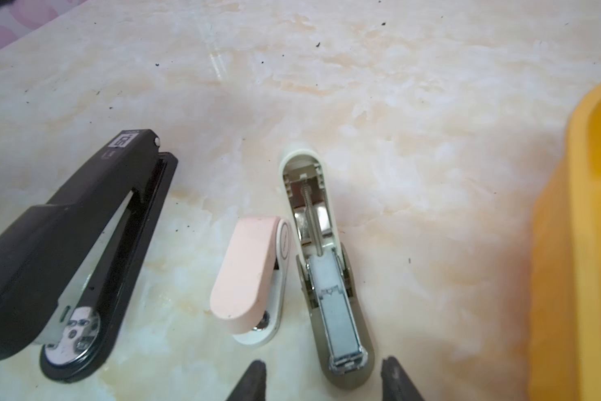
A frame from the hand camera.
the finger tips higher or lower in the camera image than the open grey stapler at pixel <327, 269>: Lower.
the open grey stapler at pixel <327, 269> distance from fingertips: 54 millimeters.
